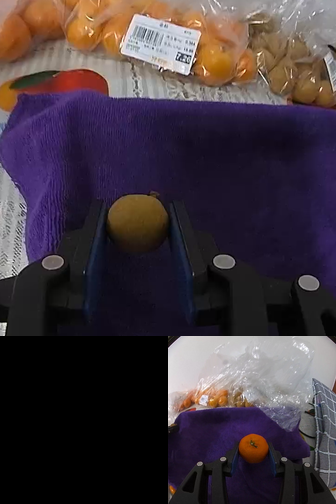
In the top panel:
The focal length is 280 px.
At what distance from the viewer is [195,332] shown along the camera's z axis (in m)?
0.129

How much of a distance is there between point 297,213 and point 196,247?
12.1cm

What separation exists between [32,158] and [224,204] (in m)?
0.112

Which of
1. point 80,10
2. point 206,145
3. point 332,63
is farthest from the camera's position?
point 332,63

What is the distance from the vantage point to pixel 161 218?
0.355 ft

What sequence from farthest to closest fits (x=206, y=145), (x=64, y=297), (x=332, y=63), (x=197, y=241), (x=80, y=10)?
(x=332, y=63) > (x=80, y=10) > (x=206, y=145) > (x=197, y=241) > (x=64, y=297)

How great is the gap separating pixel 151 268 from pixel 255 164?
9.9cm

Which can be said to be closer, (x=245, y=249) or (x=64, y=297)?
(x=64, y=297)

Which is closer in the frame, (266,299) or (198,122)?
(266,299)

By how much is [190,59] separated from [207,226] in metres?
0.126

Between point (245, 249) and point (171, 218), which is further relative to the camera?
point (245, 249)

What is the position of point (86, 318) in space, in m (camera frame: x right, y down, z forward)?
(-0.020, 0.041, 0.067)

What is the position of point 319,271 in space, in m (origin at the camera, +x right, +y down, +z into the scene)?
(0.101, 0.071, 0.161)

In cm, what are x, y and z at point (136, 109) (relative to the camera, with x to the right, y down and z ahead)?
(-1.7, -3.2, 15.2)

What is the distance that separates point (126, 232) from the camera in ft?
0.343

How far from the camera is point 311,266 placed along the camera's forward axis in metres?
0.162

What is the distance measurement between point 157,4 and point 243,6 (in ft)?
0.271

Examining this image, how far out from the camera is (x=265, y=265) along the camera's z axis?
6.16 inches

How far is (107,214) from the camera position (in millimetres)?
112

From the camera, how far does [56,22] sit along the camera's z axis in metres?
0.204

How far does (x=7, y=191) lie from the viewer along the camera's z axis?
146mm

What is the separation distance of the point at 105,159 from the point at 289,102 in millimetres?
184

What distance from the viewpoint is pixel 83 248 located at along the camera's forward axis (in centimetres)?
8.5
